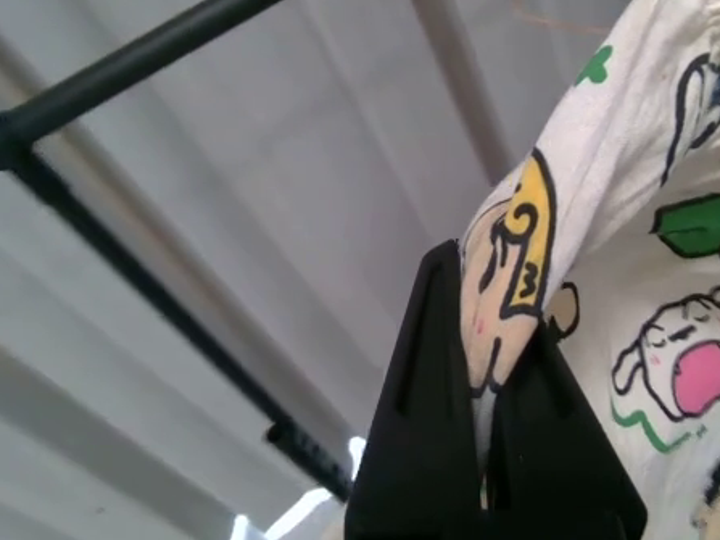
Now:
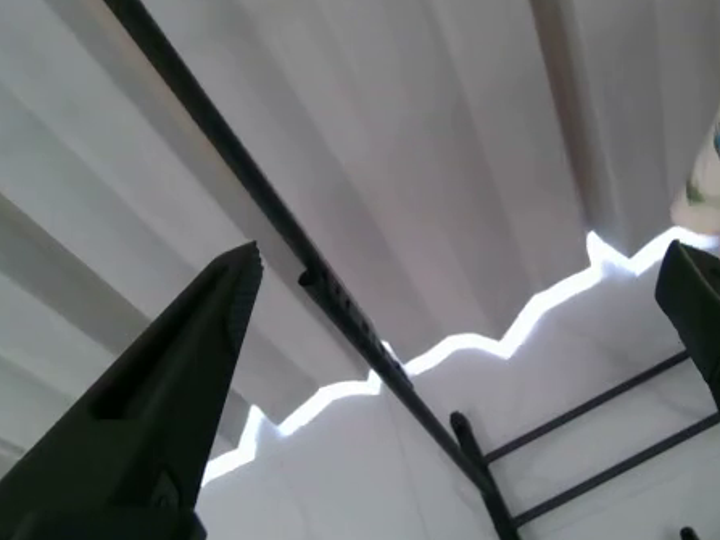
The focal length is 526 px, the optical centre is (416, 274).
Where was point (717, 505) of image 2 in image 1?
out of view
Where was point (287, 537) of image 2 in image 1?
out of view
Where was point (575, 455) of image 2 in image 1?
out of view
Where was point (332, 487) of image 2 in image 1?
out of view
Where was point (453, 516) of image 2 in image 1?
out of view
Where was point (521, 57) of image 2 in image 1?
[472, 180]
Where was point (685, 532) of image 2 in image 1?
out of view
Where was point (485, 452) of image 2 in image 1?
out of view
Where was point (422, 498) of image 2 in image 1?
out of view
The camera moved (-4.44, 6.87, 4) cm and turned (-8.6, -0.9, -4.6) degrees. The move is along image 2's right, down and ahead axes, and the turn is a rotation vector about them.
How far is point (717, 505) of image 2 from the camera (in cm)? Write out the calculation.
Match in image 1: out of view, so can't triangulate
Depth by eye ≈ 90.4 cm
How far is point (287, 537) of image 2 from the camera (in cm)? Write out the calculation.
Match in image 1: out of view, so can't triangulate
Depth by eye ≈ 109.9 cm
